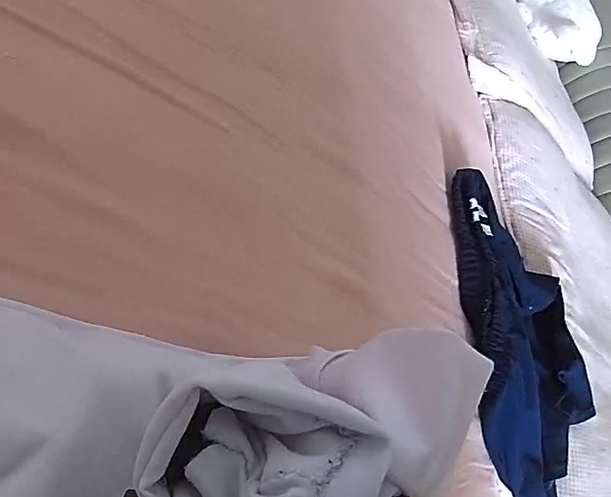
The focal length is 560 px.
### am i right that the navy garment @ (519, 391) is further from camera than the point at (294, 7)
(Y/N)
Y

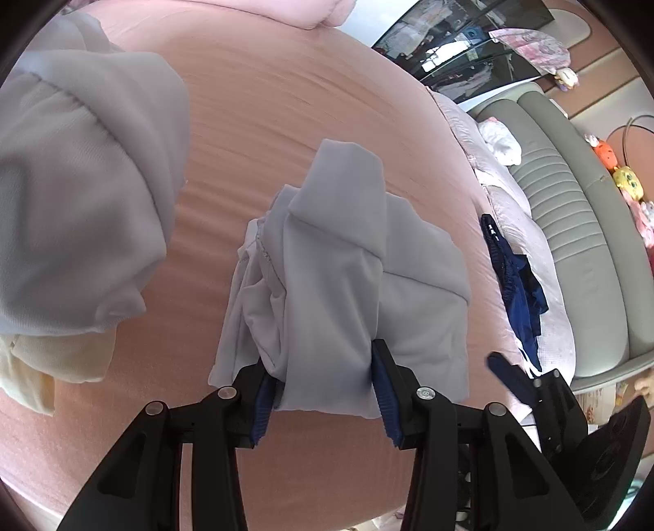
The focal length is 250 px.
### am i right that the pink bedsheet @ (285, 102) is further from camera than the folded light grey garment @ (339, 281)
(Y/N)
Y

